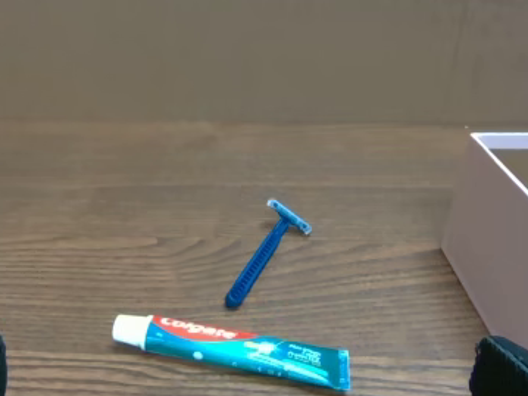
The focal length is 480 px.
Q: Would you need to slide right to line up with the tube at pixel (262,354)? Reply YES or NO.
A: YES
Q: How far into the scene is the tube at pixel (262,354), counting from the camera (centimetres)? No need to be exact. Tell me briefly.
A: It's about 28 centimetres away.
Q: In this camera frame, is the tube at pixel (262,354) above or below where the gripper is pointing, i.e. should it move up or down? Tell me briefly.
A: Needs to go down.
